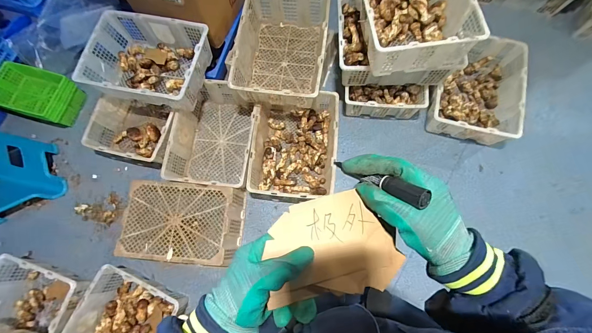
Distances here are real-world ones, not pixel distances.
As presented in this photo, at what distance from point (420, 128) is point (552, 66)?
76.1cm

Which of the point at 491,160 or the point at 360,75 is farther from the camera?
the point at 491,160

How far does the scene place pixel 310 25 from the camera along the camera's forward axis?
1.21m

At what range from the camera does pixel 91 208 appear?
1.21 meters

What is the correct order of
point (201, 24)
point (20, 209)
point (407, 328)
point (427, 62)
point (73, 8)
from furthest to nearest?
1. point (73, 8)
2. point (20, 209)
3. point (201, 24)
4. point (427, 62)
5. point (407, 328)

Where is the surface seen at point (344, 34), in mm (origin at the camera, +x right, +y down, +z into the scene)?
(194, -529, 1106)

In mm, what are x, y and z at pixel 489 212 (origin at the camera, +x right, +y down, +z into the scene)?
(840, 200, 1203)

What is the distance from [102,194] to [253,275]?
129.2 centimetres

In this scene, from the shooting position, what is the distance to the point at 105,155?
1.29 meters

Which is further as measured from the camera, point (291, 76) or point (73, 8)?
point (73, 8)

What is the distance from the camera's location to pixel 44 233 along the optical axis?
3.923 ft

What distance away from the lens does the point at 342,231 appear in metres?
0.31

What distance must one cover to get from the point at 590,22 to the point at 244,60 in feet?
5.24

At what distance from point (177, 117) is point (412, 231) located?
113.1 cm

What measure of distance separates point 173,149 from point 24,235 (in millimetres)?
735

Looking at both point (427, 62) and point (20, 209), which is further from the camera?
point (20, 209)

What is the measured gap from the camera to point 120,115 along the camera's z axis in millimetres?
1286

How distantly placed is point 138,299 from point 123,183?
516 mm

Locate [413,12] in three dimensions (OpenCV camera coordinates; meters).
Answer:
(0.423, -0.556, 0.999)

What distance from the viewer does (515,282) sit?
0.805 feet

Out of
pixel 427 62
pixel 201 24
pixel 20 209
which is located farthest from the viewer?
pixel 20 209

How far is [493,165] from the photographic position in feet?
4.11

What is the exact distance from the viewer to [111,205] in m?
1.22
